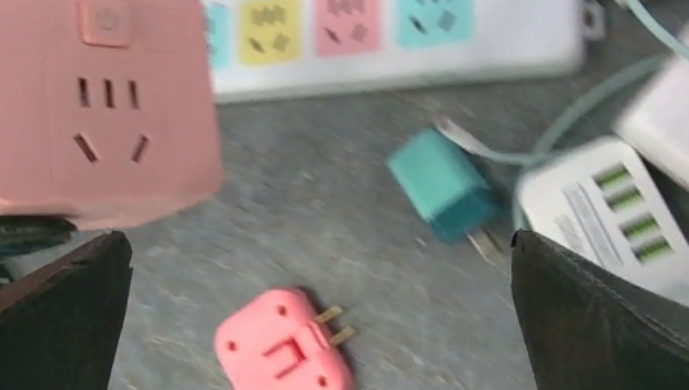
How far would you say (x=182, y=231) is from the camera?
0.38m

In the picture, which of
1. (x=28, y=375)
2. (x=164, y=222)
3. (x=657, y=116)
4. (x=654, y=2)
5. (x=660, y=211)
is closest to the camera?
(x=28, y=375)

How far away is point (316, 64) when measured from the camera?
313mm

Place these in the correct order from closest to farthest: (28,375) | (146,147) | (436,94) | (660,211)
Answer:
(28,375), (146,147), (660,211), (436,94)

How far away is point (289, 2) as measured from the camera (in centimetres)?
31.9

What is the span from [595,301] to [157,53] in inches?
4.85

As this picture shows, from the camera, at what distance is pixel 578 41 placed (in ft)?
0.89

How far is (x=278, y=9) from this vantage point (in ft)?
1.05

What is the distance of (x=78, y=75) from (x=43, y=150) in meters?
0.02

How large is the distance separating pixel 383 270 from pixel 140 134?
18.7 centimetres

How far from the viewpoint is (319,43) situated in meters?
0.31

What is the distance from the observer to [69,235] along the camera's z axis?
16.9 cm

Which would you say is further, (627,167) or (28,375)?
(627,167)

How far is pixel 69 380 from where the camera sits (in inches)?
4.49

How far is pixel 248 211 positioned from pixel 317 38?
0.10 m

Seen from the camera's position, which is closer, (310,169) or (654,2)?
(654,2)

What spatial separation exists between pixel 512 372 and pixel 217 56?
8.28 inches

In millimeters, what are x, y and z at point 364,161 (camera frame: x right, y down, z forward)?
(10, -17, 334)

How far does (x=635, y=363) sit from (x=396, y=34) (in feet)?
0.75

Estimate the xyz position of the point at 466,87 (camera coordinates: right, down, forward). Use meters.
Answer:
(0.058, -0.052, 0.315)

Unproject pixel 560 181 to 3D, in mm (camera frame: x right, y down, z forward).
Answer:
(87, -6, 268)

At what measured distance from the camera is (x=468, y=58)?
0.934 feet

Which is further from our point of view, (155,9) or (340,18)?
(340,18)
